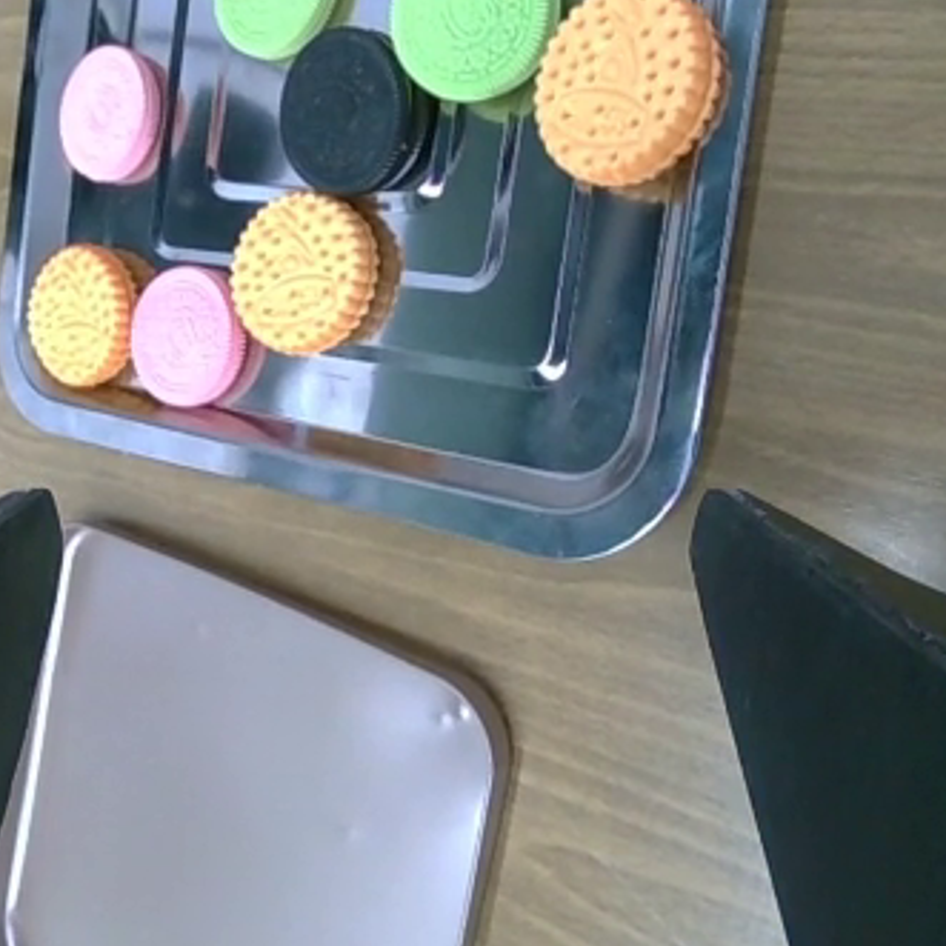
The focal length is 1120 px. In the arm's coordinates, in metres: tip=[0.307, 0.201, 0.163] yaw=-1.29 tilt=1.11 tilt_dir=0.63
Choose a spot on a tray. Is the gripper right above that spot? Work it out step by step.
Tray: pixel (647, 478)
Going straight down, the gripper lands at: (715, 547)
Error right in the picture ≈ -0.012 m
Error up in the picture ≈ 0.016 m
Picture right, in the arm's axes = (cos(yaw), sin(yaw)) = (cos(-1.29), sin(-1.29)) = (0.277, -0.961)
Picture up, in the arm's axes = (-sin(yaw), cos(yaw)) = (0.961, 0.277)
Move = error right × picture right + error up × picture up = -0.012 × (0.277, -0.961) + 0.016 × (0.961, 0.277) = (0.012, 0.016) m
Target = tip + move = (0.307, 0.201) + (0.012, 0.016) = (0.319, 0.217) m
Distance to move = √(0.012² + 0.016²) = 0.02000 m
Lined up (within 0.02 m)? 0.02000 ≥ 0.02, so no
